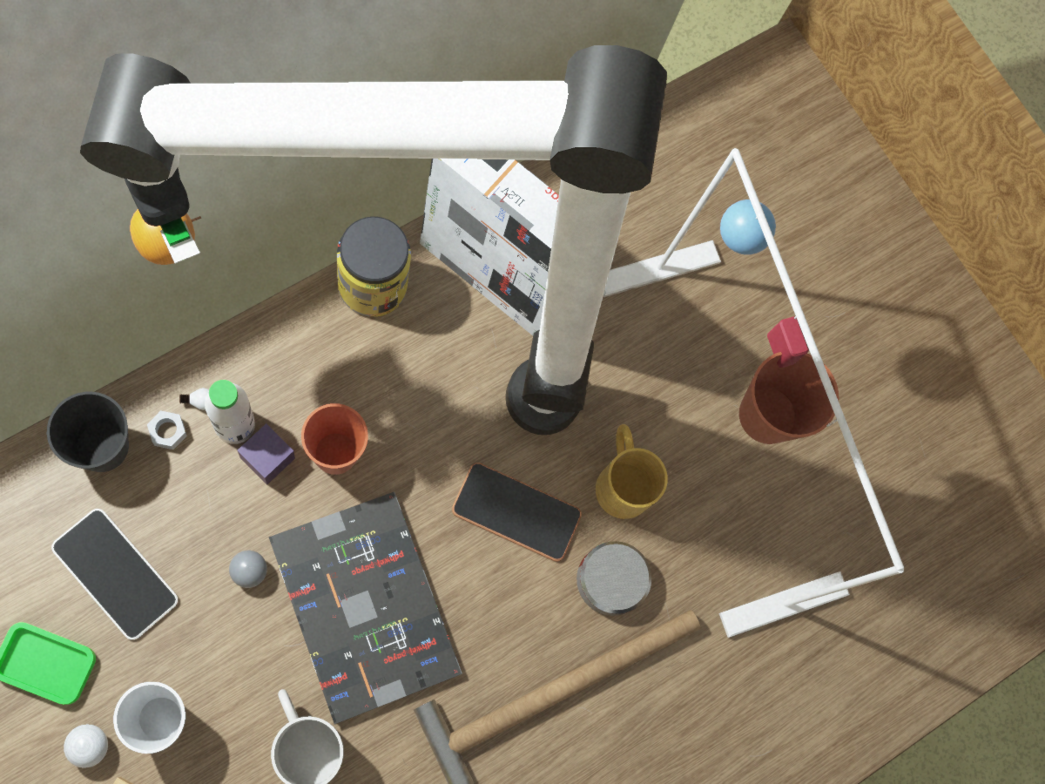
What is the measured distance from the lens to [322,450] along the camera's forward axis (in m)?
1.60

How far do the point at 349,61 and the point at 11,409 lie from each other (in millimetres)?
813

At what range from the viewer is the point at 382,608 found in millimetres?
1553

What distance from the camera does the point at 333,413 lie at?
5.061 feet

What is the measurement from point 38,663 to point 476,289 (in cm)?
67.0

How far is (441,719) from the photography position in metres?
1.52

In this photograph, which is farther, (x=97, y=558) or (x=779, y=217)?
(x=779, y=217)

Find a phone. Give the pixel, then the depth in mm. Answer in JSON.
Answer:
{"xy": [115, 574], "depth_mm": 1532}

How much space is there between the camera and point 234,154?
1.04 metres

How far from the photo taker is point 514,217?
1.41 m

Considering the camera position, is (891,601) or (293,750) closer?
(293,750)

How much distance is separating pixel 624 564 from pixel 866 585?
309 millimetres

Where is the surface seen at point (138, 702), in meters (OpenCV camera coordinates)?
(-0.421, 0.341, 1.478)

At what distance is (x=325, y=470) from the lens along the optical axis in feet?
5.16

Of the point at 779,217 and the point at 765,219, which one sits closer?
the point at 765,219

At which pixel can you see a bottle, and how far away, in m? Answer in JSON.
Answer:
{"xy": [230, 412], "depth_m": 1.476}

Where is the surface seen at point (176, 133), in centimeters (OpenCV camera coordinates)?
(-26.5, -19.8, 103.2)

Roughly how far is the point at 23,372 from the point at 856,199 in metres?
1.19

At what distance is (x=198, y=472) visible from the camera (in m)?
1.58
